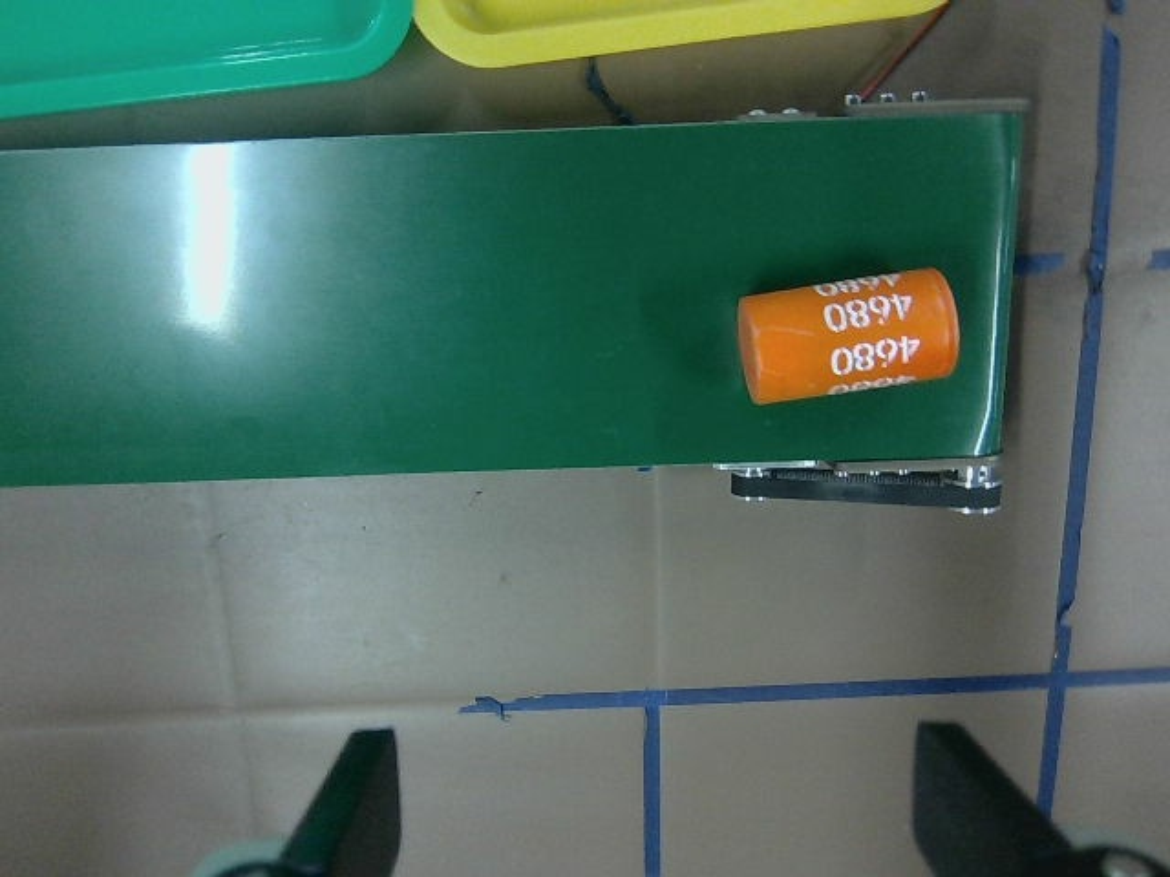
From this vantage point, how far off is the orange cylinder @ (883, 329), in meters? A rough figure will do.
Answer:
About 0.35 meters.
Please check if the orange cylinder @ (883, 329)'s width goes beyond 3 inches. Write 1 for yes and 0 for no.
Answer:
0
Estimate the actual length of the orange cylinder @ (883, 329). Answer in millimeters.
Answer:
About 92 millimeters.
